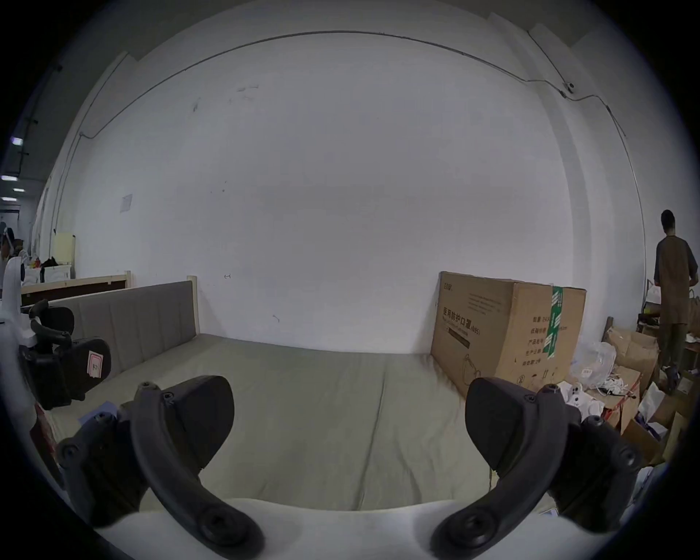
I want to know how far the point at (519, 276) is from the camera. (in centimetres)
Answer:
Approximately 108.5 centimeters.
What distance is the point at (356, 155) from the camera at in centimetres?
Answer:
Approximately 105.4 centimeters.
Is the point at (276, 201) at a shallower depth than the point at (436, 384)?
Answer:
Nope.
